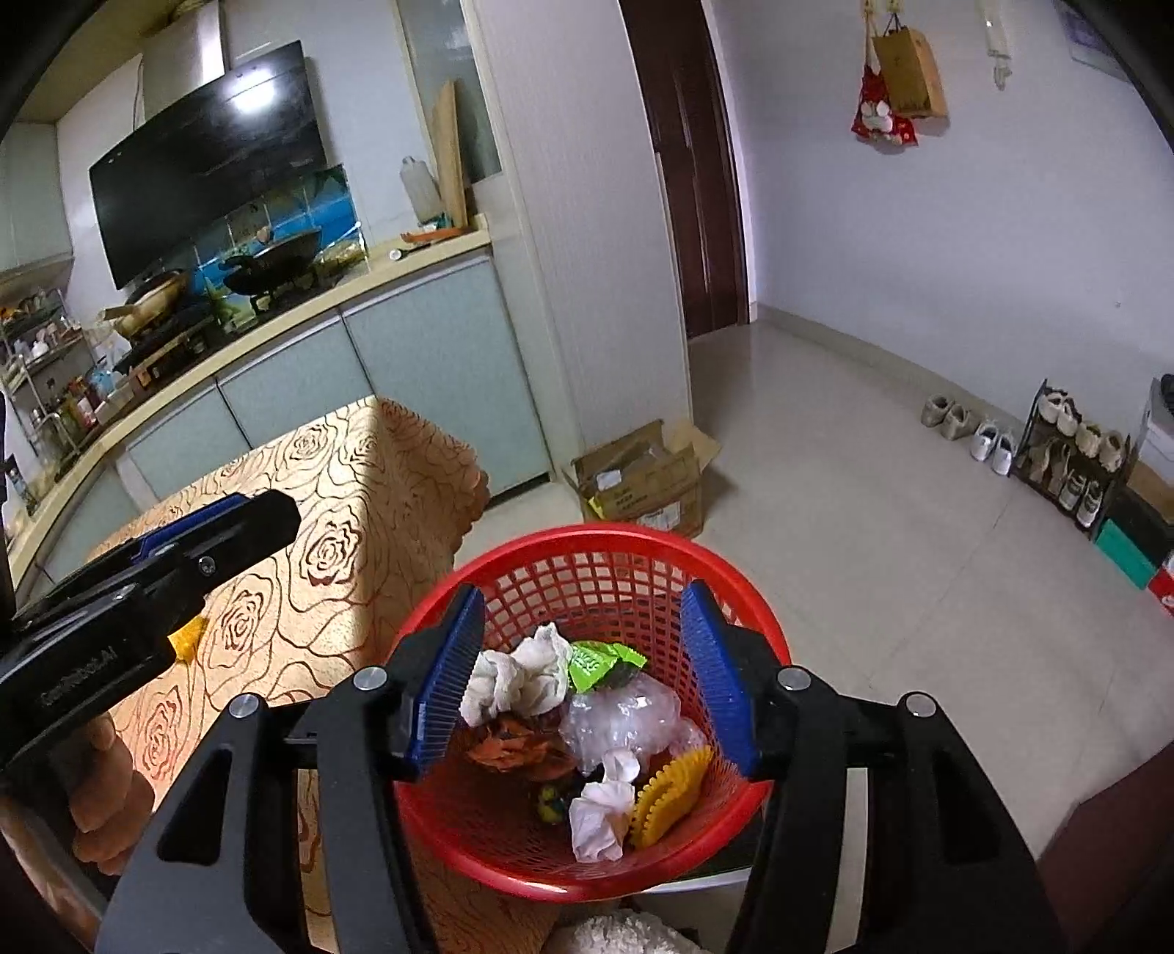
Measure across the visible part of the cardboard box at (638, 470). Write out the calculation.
True size ≈ 29.5 cm
Endpoints: (575, 460), (699, 480)
Apparent size = √((699 − 575)² + (480 − 460)²) = 126 px
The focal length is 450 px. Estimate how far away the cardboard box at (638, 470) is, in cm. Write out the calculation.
Distance = focal length × true size / apparent size = 450 × 29.5 / 126 = 105.4 cm
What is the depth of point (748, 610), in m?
0.206
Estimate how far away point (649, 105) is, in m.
1.397
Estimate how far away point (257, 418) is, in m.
0.894
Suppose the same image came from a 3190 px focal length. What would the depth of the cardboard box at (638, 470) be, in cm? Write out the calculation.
Distance = focal length × true size / apparent size = 3190 × 29.5 / 126 = 746.9 cm
